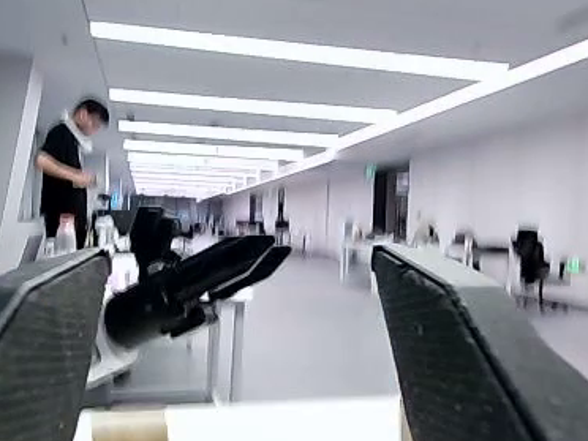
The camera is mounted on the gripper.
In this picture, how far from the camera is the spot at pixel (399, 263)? 3.4 in
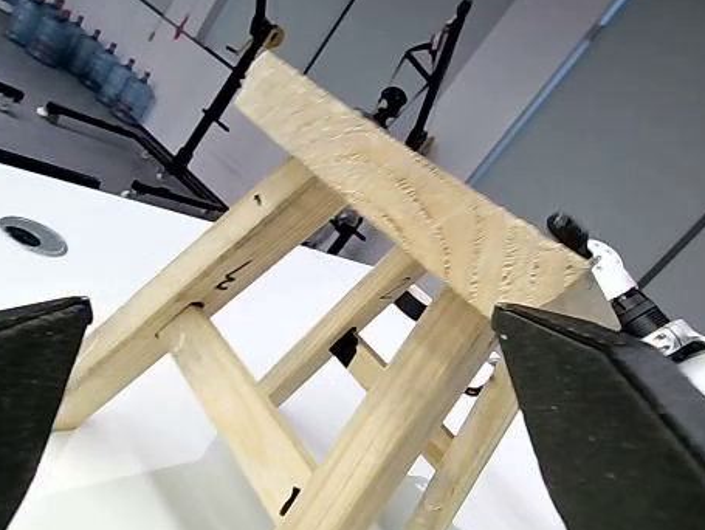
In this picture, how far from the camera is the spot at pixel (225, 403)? 8.5 in
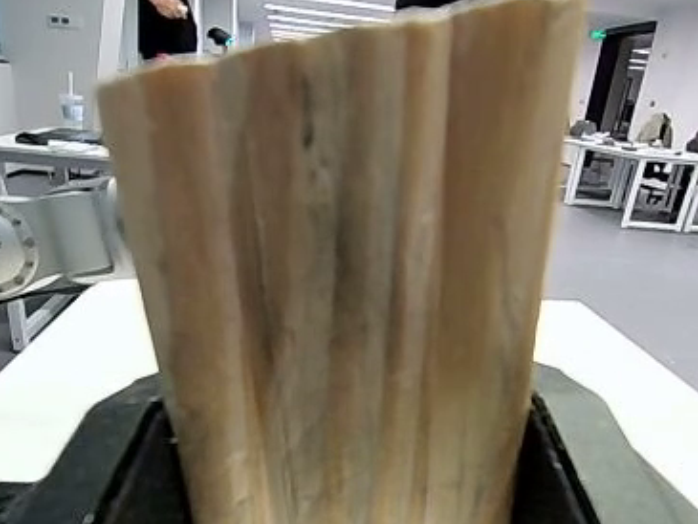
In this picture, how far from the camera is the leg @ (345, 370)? 2.7 in
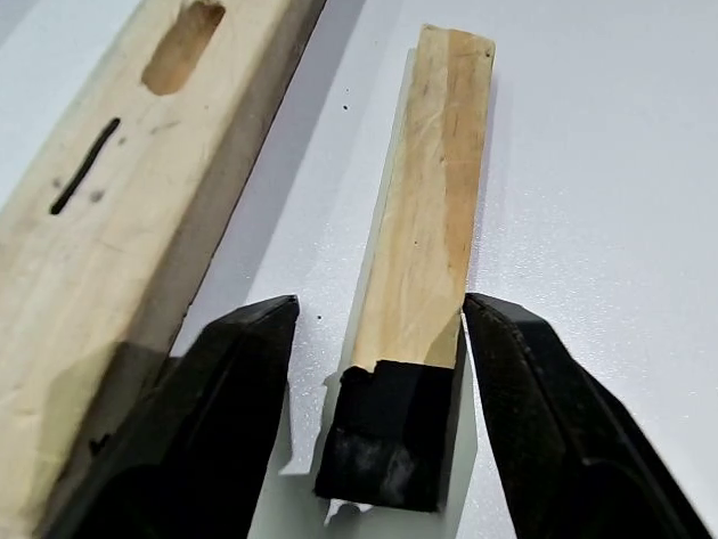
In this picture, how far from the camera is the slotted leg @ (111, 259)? 3.4 in
